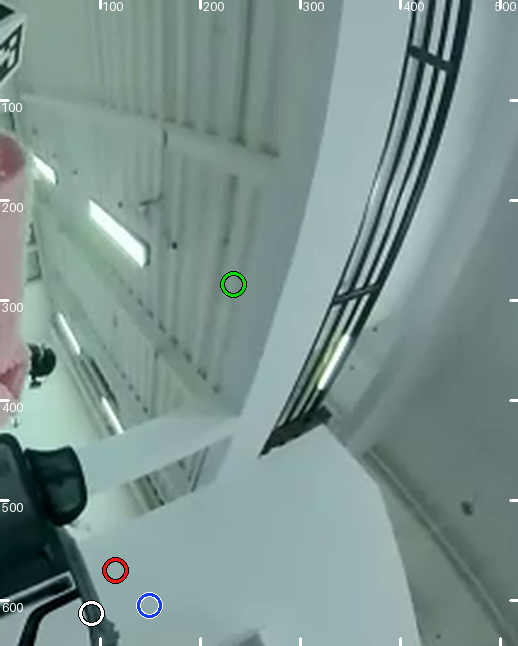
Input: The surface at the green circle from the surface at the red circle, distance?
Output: 7.6 feet.
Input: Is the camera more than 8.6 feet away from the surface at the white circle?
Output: No.
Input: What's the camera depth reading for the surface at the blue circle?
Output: 6.9 feet.
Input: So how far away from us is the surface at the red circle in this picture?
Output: 7.3 feet.
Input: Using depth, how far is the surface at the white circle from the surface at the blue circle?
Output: 4.6 feet.
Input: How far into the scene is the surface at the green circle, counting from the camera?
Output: 8.6 feet.
